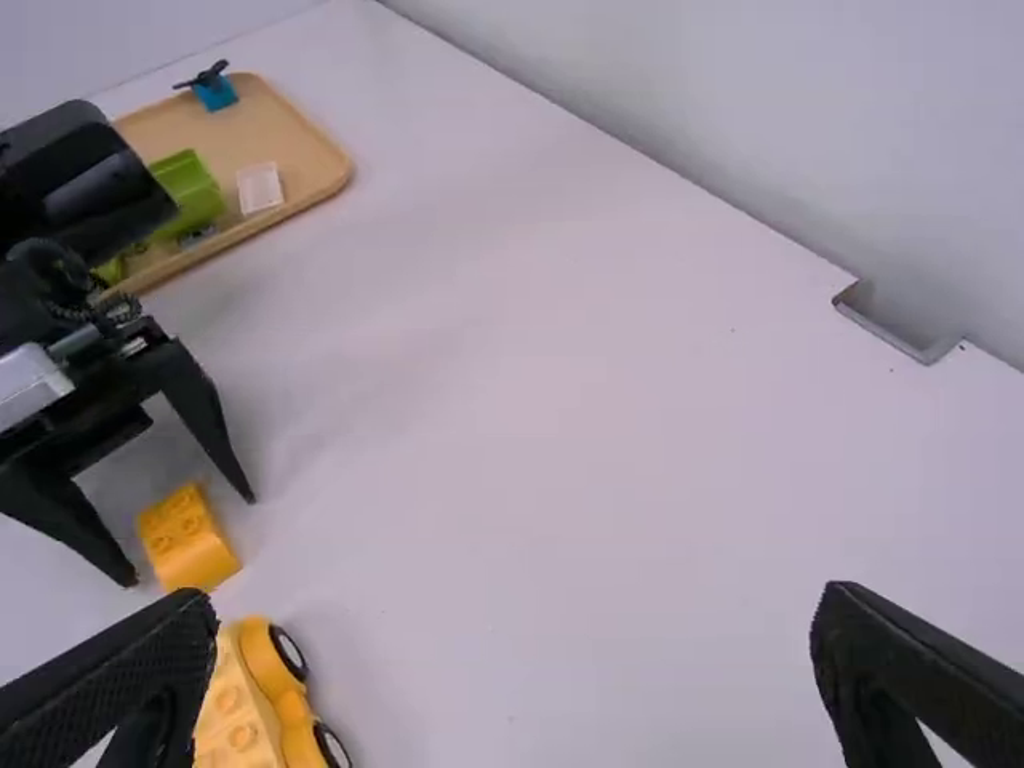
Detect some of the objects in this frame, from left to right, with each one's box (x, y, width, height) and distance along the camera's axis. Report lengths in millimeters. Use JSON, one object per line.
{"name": "wooden tray", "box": [114, 72, 240, 221], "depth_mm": 583}
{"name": "orange toy block", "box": [138, 483, 104, 109], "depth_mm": 306}
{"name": "yellow toy car", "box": [194, 618, 158, 150], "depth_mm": 232}

